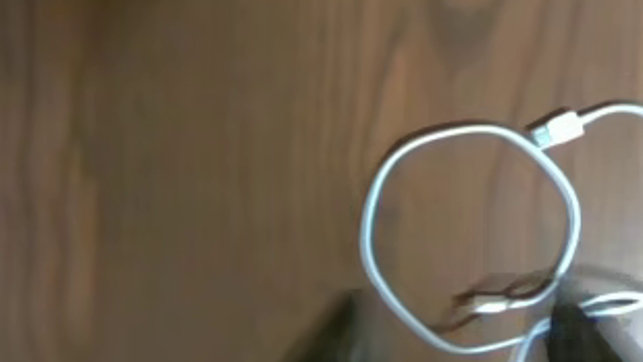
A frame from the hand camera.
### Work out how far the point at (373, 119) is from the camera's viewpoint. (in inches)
15.0 in

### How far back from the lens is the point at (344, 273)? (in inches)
15.4 in

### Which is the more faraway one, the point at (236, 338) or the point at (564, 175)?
the point at (236, 338)

